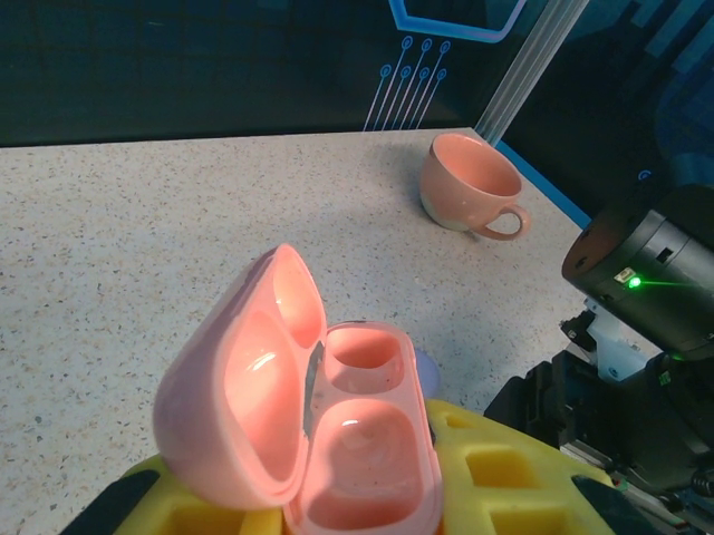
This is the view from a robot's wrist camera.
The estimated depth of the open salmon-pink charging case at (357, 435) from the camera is 7 centimetres.
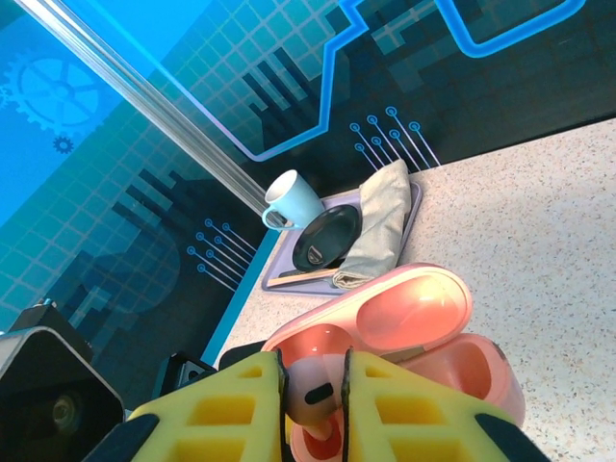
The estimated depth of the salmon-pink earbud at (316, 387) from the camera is 8 centimetres.
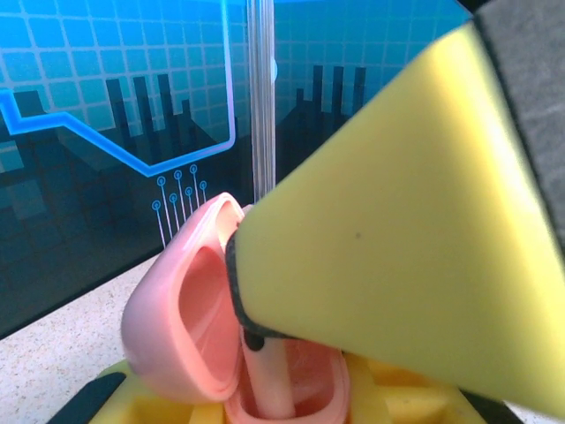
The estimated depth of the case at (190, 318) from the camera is 6 centimetres.
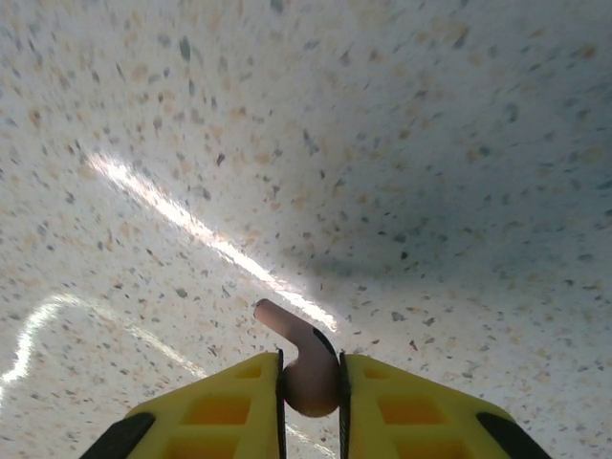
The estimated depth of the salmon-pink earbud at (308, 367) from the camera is 9 centimetres.
